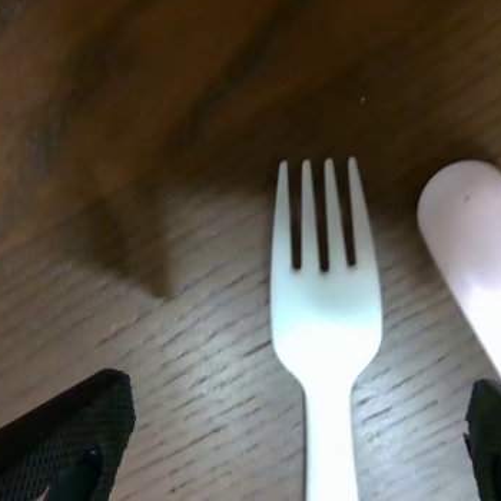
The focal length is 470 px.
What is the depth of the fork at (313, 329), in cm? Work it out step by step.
Real size ≈ 2.6 cm
Opposite edges: (272, 329), (381, 329)
Size in the image = 381 - 272 = 109 px
Distance from the camera = focal length · real size / size in the image = 470 · 2.6 / 109 = 11.2 cm
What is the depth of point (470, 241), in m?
0.103
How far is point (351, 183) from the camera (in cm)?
10.5
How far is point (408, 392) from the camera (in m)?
0.124
